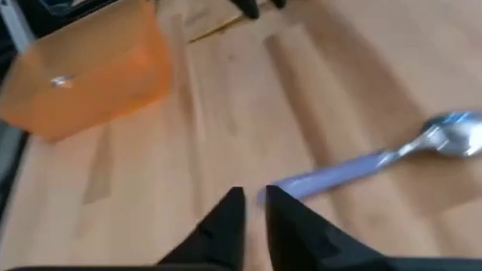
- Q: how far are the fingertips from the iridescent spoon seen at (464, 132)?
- About 177 millimetres from the iridescent spoon seen at (464, 132).
